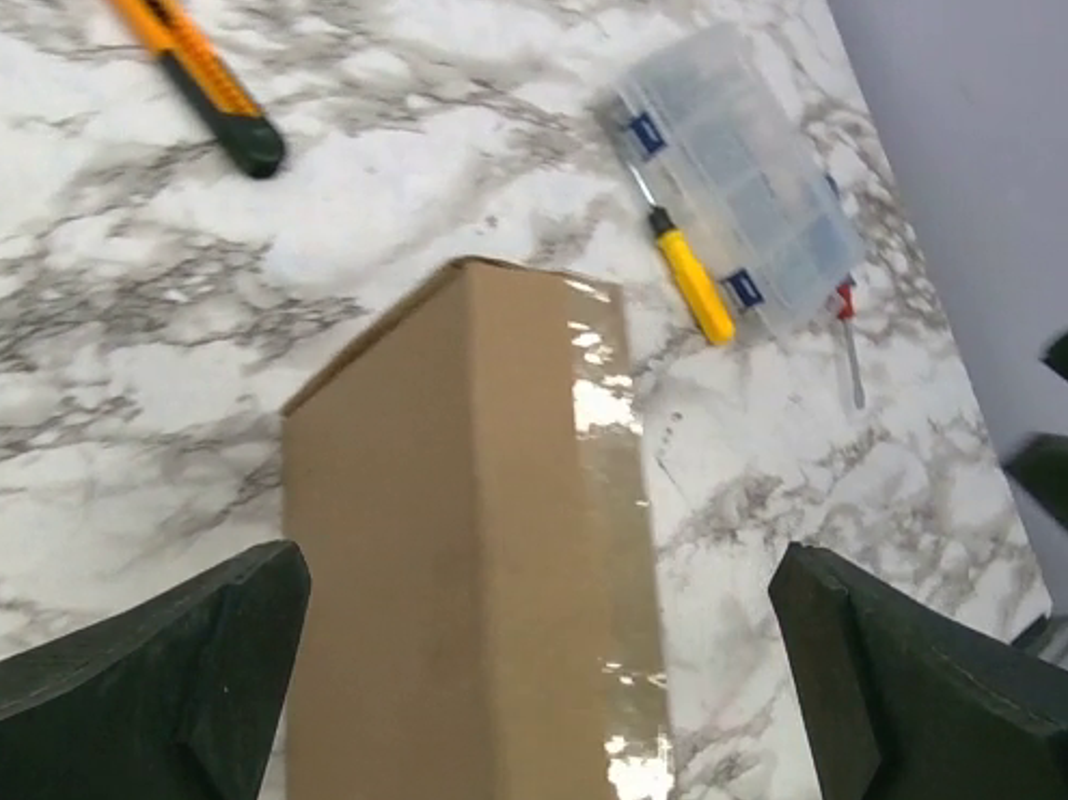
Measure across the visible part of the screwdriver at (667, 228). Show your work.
Real size ≈ 13.1 cm
Opposite edges: (635, 164), (724, 342)
Apparent size = sqrt((724 - 635)^2 + (342 - 164)^2) = 199 px
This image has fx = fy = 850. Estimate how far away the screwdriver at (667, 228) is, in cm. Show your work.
Distance = focal length * real size / apparent size = 850 * 13.1 / 199 = 56.0 cm
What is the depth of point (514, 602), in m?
0.237
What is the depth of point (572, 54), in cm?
56.6
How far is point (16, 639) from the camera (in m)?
0.319
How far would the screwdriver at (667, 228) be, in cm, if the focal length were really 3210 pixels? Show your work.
Distance = focal length * real size / apparent size = 3210 * 13.1 / 199 = 211.3 cm
